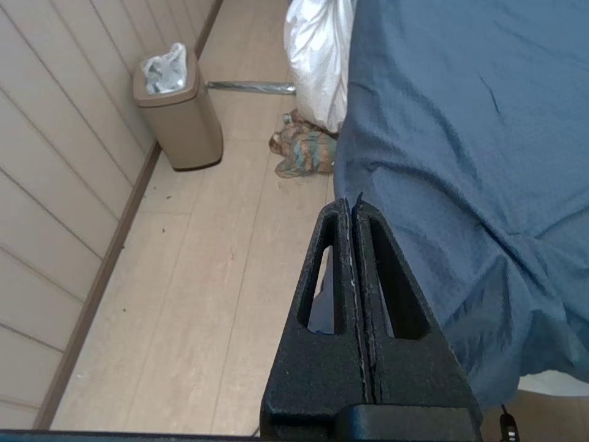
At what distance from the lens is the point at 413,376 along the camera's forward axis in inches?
2.91

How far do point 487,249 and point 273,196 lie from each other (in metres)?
0.807

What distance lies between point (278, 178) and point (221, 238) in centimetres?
25.2

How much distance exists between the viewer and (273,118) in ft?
4.405

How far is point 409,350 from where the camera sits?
7.9cm

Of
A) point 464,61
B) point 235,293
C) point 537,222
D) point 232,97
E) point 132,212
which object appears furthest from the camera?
point 232,97

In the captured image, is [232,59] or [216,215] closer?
[216,215]

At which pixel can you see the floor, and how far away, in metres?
[210, 246], 1.095 metres

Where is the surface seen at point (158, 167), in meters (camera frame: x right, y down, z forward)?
(-0.424, -0.166, 1.271)

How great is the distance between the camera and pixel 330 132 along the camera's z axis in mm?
1177

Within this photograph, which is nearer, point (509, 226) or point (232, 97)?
point (509, 226)

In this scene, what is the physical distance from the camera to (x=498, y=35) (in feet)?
1.973

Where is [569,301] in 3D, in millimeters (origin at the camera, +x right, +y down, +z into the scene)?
(284, 83, 396)

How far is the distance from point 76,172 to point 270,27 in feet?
3.300

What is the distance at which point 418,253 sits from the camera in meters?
0.441

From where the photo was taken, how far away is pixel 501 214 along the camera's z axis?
429 millimetres

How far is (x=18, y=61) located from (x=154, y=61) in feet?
1.139

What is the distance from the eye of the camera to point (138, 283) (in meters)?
1.048
